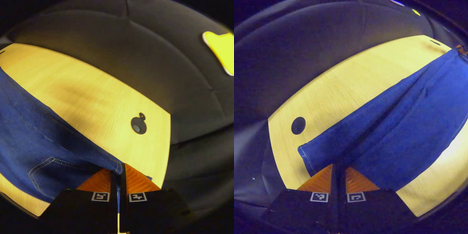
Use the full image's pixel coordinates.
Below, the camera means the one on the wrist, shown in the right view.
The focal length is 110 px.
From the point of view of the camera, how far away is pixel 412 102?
7.58 inches

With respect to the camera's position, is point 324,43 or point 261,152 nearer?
point 324,43

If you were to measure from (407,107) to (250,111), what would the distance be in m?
0.462

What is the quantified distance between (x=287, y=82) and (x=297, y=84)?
0.044 metres

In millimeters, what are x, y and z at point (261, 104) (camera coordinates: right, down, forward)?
(-300, -51, 252)

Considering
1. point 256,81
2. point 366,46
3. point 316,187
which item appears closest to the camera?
point 316,187

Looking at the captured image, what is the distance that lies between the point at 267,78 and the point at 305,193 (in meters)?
0.302

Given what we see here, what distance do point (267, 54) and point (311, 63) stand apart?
0.142 metres

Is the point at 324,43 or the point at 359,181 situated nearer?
the point at 359,181

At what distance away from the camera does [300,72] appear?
0.860 ft

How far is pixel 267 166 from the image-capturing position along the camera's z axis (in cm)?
30.4

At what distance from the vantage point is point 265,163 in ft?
1.013

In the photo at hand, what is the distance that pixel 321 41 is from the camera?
0.201 m

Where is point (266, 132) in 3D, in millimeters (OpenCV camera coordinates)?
(-366, 77, 338)

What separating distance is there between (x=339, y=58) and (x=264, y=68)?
238 mm

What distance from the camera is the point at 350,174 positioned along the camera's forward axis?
11.3 cm

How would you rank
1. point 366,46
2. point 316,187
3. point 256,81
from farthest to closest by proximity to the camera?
point 366,46, point 256,81, point 316,187

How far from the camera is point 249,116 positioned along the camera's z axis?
0.246m

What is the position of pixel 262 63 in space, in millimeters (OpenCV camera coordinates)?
(-202, -148, 144)

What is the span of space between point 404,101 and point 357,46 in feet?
0.886

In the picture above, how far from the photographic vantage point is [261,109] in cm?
27.2

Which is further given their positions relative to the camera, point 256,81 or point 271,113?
point 271,113

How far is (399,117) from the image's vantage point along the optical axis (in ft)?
0.625
